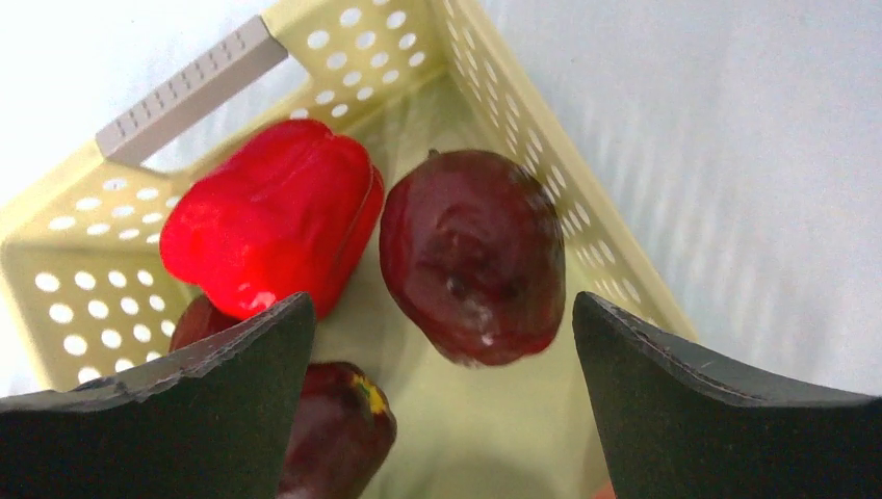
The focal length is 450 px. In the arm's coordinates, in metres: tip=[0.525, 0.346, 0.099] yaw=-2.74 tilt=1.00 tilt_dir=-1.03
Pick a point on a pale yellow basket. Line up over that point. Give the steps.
Pale yellow basket: pixel (417, 85)
Where the gripper would land: (447, 302)
Error right in the picture ≈ -0.027 m
Error up in the picture ≈ 0.109 m
Picture right, in the arm's axes = (cos(yaw), sin(yaw)) = (cos(-2.74), sin(-2.74)) = (-0.920, -0.391)
Picture up, in the arm's axes = (-sin(yaw), cos(yaw)) = (0.391, -0.920)
Move = error right × picture right + error up × picture up = -0.027 × (-0.920, -0.391) + 0.109 × (0.391, -0.920) = (0.067, -0.090) m
Goal = tip + move = (0.525, 0.346) + (0.067, -0.090) = (0.592, 0.256) m
Distance to move = √(0.067² + (-0.090)²) = 0.112 m
Lined up already (within 0.02 m)? 0.112 ≥ 0.02, so no
